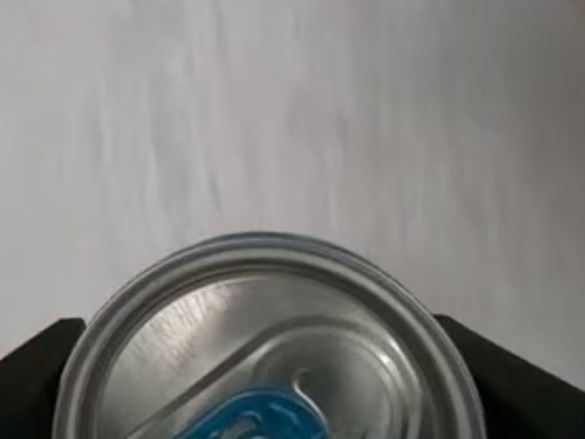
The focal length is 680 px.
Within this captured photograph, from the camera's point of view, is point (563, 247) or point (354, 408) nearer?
point (354, 408)

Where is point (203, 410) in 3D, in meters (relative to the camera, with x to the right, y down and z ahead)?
(-0.011, 0.023, 0.080)

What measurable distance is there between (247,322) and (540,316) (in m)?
0.27

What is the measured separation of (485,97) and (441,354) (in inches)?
10.65

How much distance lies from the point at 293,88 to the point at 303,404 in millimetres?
274

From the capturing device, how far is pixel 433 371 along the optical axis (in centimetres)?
8.2

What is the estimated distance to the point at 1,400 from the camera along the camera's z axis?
7.1cm

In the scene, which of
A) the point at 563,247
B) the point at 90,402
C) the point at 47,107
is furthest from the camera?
the point at 47,107

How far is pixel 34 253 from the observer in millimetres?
343

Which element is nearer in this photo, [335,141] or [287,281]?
[287,281]

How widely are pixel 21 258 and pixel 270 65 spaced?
0.16 m

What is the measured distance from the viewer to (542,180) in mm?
328

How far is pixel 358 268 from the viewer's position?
0.08 m

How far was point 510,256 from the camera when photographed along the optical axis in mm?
326

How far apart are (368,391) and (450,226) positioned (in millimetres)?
256

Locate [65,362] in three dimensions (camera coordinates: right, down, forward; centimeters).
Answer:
(-2.9, 1.9, 8.3)

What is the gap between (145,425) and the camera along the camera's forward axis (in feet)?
0.26

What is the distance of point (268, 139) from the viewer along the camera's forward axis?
33.9cm

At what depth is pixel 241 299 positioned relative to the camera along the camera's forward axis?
0.08 meters

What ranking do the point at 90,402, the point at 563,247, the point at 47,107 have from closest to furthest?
the point at 90,402 → the point at 563,247 → the point at 47,107

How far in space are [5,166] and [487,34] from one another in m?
0.25

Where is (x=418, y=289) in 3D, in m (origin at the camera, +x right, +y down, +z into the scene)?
(0.056, 0.033, 0.328)
